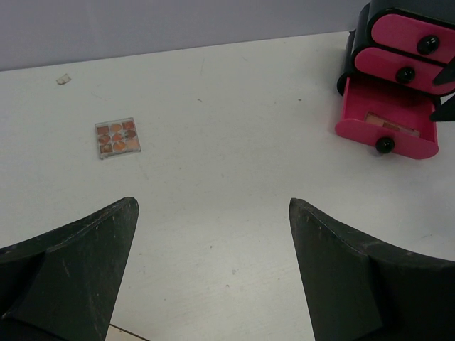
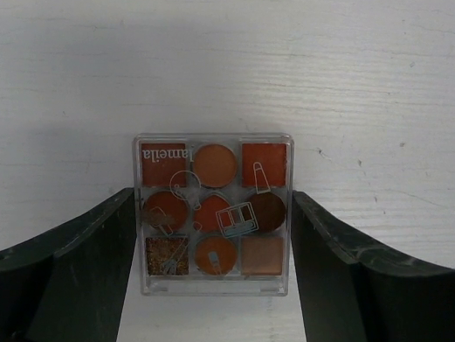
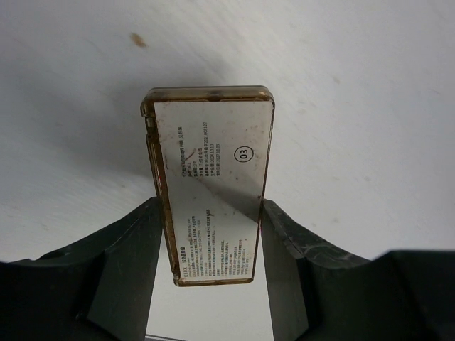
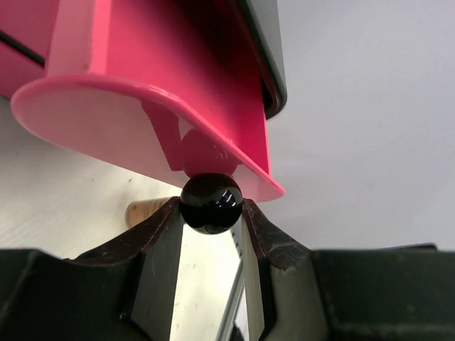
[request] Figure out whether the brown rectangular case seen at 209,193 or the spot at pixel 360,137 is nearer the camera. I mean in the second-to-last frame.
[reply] the brown rectangular case seen at 209,193
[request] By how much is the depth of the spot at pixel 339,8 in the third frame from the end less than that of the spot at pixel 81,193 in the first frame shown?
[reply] 0.272m
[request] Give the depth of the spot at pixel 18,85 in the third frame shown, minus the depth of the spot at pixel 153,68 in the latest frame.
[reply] -0.025m
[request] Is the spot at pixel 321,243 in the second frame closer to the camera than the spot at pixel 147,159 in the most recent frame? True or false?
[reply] true
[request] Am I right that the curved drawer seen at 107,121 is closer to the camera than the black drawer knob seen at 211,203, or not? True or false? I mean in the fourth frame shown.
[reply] true
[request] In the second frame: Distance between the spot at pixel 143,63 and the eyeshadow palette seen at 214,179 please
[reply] approx. 0.055m
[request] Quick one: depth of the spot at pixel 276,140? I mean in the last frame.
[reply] approx. 0.515m
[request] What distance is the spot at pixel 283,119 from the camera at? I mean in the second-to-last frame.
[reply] approx. 0.166m
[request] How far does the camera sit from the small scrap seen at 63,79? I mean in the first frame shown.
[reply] approx. 0.540m
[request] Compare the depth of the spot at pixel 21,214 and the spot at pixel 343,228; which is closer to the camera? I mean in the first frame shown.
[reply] the spot at pixel 343,228
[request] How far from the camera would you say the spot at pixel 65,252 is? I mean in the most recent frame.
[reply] approx. 0.224m
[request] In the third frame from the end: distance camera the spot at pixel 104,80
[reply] approx. 0.138m
